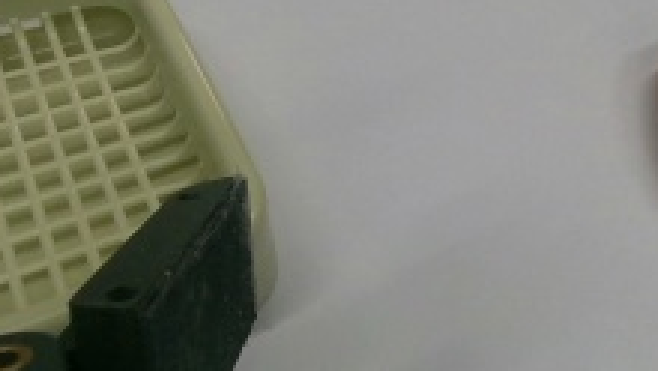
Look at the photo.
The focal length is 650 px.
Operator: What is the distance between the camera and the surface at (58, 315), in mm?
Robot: Roughly 117 mm.
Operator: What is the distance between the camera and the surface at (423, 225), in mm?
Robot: Roughly 191 mm.
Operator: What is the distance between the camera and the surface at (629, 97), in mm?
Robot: Roughly 228 mm.
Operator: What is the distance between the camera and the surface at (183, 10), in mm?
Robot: Roughly 245 mm.
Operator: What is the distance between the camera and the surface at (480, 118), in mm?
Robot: Roughly 218 mm.
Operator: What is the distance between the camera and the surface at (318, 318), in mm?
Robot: Roughly 172 mm.
